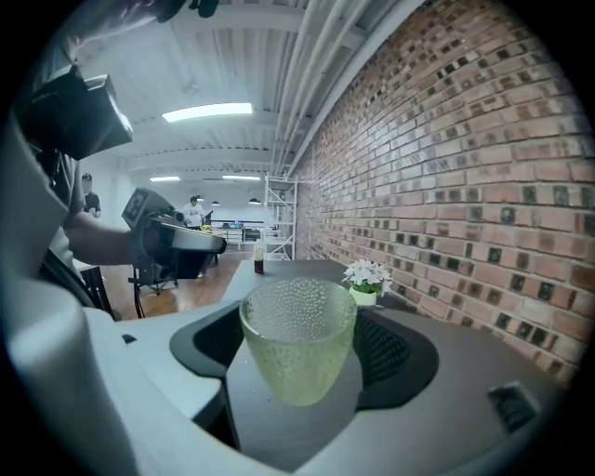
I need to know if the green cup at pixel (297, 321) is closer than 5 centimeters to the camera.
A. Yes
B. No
B
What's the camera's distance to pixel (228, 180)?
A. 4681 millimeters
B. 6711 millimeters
A
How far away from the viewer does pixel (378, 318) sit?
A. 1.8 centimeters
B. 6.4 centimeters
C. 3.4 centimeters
B
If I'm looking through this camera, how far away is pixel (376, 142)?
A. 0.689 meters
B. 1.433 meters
A
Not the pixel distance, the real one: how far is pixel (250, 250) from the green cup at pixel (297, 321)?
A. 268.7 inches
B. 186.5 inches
B
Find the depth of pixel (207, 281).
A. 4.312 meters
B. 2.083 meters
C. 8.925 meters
B
